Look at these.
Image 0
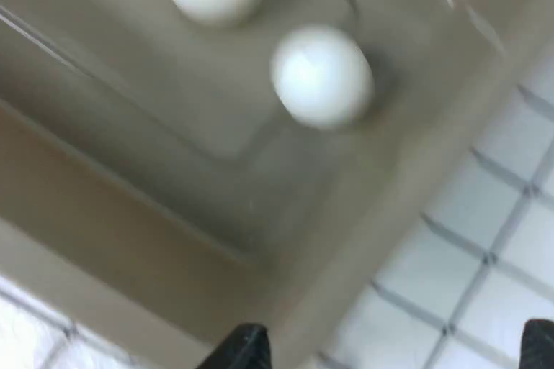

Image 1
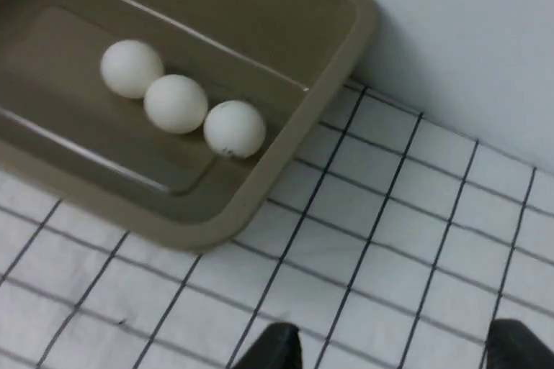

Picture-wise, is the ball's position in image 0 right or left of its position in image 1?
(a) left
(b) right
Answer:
(b) right
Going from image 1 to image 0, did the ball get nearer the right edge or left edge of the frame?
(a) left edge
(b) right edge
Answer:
(b) right edge
